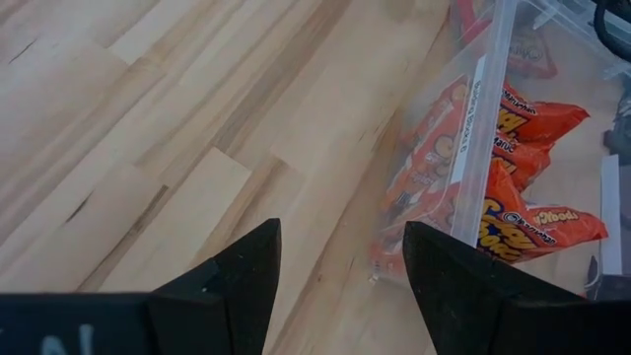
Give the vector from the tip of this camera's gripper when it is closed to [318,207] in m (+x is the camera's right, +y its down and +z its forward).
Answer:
(-0.009, 0.007, 0.199)

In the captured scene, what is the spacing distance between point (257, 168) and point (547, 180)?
400 millimetres

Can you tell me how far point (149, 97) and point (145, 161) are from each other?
58 millimetres

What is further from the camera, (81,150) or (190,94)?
(190,94)

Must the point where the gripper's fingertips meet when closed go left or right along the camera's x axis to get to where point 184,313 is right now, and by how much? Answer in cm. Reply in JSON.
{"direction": "left", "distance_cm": 2.8}

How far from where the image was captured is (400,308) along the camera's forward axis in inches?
12.46

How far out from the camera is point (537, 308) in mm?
52

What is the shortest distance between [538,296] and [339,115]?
29.6 cm

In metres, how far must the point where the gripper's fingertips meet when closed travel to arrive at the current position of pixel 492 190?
0.153

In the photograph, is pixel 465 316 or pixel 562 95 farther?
pixel 562 95

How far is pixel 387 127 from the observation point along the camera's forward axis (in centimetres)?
35.9

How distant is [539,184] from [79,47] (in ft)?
1.777

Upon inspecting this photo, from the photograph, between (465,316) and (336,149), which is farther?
(336,149)

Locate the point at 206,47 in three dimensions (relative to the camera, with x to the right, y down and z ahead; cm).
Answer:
(-10.6, -12.7, 30.4)

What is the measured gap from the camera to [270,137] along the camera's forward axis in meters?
0.307

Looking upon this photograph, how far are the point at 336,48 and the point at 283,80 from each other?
0.080m

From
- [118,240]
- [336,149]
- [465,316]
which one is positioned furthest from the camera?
[336,149]

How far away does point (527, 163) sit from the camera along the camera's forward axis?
0.949 ft

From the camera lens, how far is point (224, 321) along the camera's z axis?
0.056 m

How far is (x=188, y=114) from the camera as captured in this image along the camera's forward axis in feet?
0.933

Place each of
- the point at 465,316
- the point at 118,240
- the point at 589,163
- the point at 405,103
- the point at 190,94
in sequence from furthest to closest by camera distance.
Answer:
the point at 589,163, the point at 405,103, the point at 190,94, the point at 118,240, the point at 465,316

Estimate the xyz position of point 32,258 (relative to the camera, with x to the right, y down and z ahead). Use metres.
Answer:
(-0.201, 0.055, 0.223)

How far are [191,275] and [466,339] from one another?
0.202 feet

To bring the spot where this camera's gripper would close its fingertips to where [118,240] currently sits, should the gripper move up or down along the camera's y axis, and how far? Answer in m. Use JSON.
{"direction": "down", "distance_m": 0.027}

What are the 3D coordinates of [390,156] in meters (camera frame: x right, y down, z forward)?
(0.081, -0.027, 0.352)

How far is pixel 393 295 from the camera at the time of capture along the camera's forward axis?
31.7 cm

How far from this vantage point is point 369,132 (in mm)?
349
